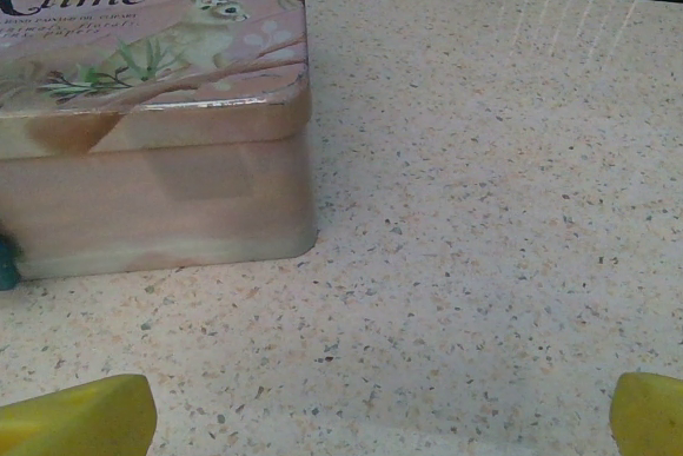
### From the camera's view, if a tape measure were pulled out from the gripper to reach the tiny dark bluish padlock located at (7,273), which way would it extend, right or left?
Left.

### Between saying the tiny dark bluish padlock located at (7,273) is on the photo's right and saying it is on the photo's left, which is the mistake, the first or the second?
The first.

